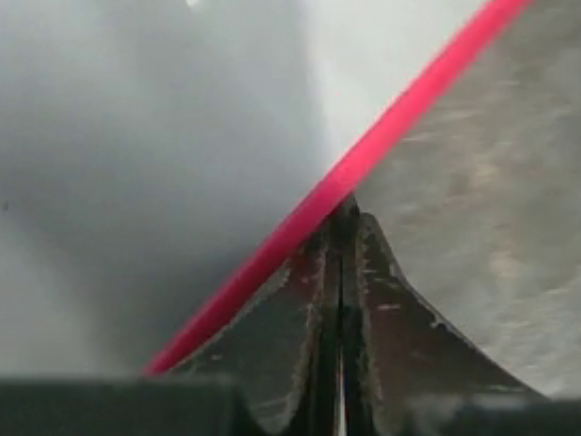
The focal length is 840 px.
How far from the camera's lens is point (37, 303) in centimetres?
15.3

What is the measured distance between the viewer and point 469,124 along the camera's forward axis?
0.148 metres

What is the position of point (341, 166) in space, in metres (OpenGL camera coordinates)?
(0.009, 0.009, -0.148)

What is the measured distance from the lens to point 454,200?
0.154m

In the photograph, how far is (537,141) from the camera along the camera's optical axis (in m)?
0.151

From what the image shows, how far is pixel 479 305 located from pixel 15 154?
0.089 metres

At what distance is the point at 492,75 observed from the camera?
0.145 meters

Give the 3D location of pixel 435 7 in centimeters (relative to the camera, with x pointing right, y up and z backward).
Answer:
(2.5, 3.6, -13.9)

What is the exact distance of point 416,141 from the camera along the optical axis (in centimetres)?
14.9

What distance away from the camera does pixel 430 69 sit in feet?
0.470

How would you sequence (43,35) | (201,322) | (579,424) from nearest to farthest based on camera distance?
(579,424)
(43,35)
(201,322)

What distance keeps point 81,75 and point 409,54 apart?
5.5cm

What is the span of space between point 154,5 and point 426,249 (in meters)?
0.066

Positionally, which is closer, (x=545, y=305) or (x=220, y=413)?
(x=220, y=413)

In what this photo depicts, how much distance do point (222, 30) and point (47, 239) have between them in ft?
0.155

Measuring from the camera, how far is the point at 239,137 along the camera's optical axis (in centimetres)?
14.5

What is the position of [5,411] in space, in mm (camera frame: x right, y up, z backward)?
(-12, -8, -36)

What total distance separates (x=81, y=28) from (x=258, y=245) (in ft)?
0.158

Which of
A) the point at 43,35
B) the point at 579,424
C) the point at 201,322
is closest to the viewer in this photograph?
the point at 579,424

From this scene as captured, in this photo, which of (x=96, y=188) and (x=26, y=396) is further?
(x=96, y=188)

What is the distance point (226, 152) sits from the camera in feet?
0.477

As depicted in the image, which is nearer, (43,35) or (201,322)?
(43,35)
